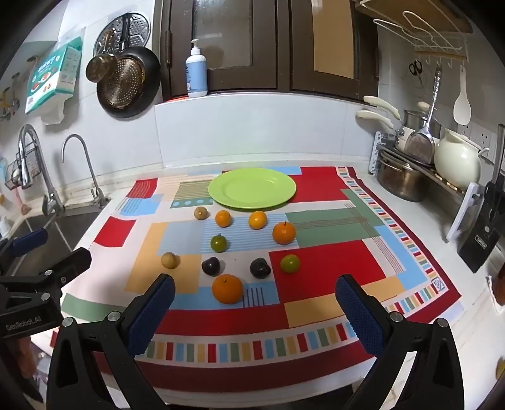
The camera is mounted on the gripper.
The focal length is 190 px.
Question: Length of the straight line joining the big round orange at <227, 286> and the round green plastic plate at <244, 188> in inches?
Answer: The Euclidean distance from the big round orange at <227, 286> to the round green plastic plate at <244, 188> measures 12.3 in.

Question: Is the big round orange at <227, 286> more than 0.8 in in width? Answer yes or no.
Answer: yes

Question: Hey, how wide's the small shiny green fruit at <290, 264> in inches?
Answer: The width across the small shiny green fruit at <290, 264> works out to 1.2 in.

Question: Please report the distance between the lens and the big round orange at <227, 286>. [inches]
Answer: The image puts the big round orange at <227, 286> at a depth of 9.0 in.

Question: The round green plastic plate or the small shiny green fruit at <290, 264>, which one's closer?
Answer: Between the small shiny green fruit at <290, 264> and the round green plastic plate, the lens is nearest to the small shiny green fruit.

